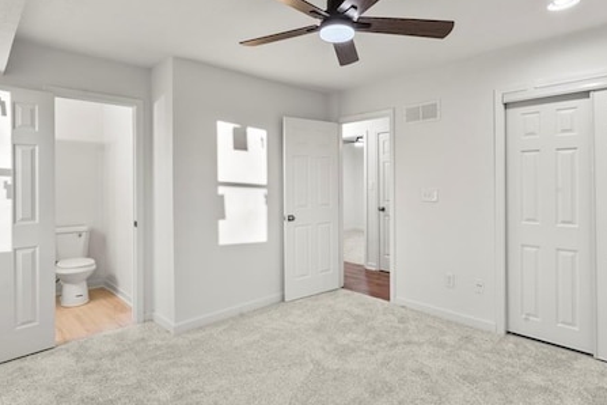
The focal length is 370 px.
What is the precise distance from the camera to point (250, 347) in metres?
3.02

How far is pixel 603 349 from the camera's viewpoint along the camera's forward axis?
2.63 m

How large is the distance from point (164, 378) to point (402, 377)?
5.18 ft

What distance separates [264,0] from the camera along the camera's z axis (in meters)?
2.20

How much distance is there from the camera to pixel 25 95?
2.88 metres

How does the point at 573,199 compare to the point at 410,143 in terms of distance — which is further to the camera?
the point at 410,143

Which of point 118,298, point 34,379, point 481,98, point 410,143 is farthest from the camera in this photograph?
point 118,298

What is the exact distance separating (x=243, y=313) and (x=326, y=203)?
5.07 feet

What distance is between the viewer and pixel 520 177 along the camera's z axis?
3026 millimetres

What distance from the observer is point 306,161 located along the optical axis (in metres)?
4.25

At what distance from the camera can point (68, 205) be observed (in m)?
4.64

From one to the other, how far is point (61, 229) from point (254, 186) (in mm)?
2412

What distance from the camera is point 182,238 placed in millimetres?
3369

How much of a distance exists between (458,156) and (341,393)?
2.24 metres

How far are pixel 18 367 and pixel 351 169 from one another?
25.8ft

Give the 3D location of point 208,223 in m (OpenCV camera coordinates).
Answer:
(-0.88, 0.19, 3.54)

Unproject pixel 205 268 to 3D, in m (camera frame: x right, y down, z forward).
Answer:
(-0.90, 0.60, 3.53)

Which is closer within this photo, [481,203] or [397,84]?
[481,203]

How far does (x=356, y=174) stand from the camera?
980cm

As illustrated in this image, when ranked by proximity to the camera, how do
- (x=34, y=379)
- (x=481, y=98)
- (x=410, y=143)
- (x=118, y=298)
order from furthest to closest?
(x=118, y=298) → (x=410, y=143) → (x=481, y=98) → (x=34, y=379)

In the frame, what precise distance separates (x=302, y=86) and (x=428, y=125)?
1515mm

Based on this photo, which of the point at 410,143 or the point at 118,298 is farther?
the point at 118,298

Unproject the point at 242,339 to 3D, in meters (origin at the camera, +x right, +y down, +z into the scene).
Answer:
(-0.50, 1.13, 3.18)
